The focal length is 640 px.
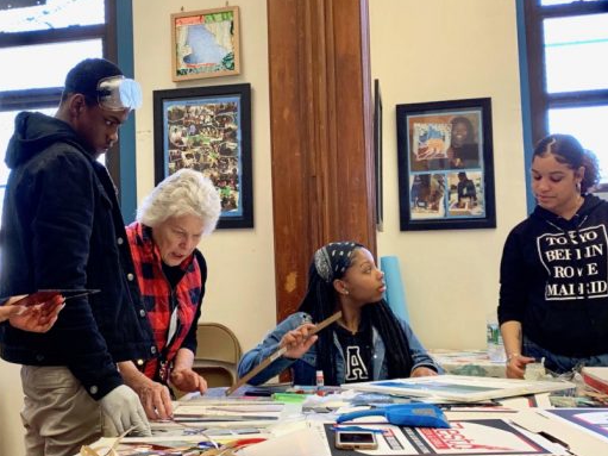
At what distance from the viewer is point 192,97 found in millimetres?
2564

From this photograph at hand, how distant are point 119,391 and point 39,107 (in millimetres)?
2412

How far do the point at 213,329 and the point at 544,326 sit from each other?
127 centimetres

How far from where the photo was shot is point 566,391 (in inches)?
50.4

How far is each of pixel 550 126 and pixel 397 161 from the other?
771mm

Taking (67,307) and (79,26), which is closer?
(67,307)

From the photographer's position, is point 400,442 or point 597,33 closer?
point 400,442

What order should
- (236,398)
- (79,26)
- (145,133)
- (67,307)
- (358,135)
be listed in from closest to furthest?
(67,307) < (236,398) < (358,135) < (145,133) < (79,26)

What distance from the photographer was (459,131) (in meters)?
3.02

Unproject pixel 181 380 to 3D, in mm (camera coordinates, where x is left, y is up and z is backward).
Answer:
(282, -350, -1478)

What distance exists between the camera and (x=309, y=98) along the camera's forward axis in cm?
219

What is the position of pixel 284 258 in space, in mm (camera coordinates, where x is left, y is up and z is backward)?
(67, -109, -2263)

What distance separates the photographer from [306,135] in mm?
2198

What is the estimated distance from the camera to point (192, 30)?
2.58m

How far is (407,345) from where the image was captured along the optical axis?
6.17ft

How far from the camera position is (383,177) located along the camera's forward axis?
3.07m

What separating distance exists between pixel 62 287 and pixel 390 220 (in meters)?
2.13

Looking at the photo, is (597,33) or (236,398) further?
(597,33)

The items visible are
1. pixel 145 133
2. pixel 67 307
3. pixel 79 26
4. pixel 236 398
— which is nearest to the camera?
pixel 67 307

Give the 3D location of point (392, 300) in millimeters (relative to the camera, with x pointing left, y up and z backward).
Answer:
(-382, -315, -2806)

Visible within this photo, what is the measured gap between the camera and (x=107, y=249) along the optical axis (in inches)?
50.2

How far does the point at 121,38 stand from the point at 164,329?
1.65 metres

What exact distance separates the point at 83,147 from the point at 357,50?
3.91 feet
